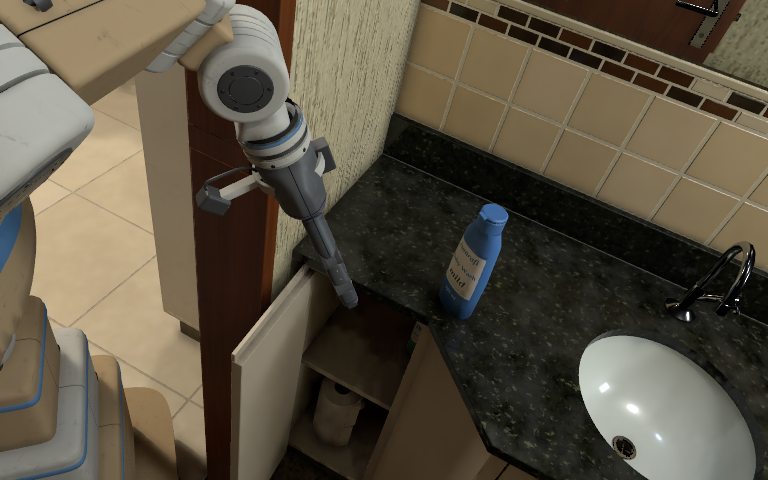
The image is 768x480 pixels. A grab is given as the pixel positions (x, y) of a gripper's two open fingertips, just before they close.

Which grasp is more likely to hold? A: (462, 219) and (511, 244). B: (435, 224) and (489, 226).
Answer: A

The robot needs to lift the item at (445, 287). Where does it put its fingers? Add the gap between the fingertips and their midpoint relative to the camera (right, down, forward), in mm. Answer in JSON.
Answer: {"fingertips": [[466, 223], [507, 240]], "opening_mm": 59, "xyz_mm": [138, -11, 750]}

